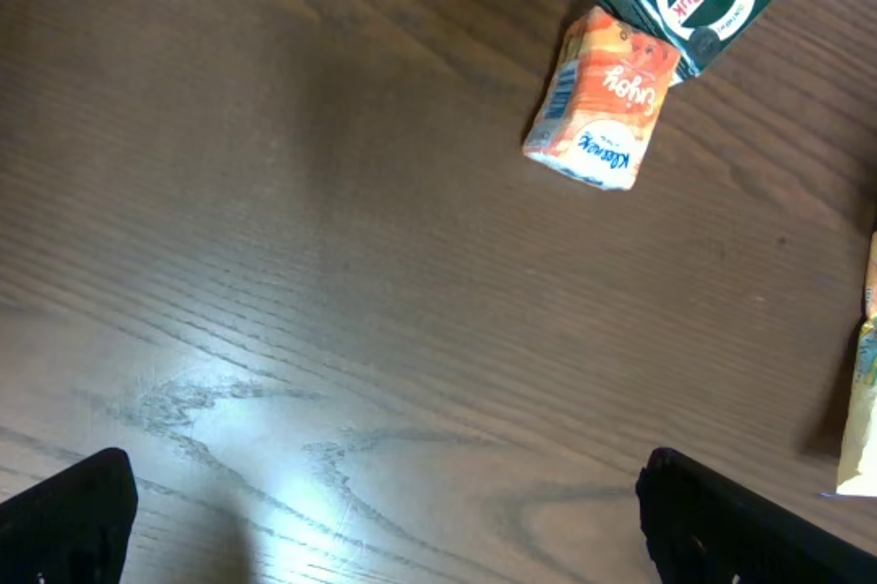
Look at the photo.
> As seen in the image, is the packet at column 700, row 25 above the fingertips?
Yes.
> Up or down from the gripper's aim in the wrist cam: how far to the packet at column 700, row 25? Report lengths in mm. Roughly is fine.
Should be 78 millimeters up.
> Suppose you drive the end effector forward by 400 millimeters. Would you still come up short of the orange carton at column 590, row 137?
no
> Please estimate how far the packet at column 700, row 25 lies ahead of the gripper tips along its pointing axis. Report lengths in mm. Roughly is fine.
Around 215 millimeters to go.
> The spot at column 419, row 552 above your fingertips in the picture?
No.
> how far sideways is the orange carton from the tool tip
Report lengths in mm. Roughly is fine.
100 millimeters right, more or less.
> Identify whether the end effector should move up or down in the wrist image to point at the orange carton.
Move the hand up.
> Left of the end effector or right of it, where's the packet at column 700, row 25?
Right, judging by the image.
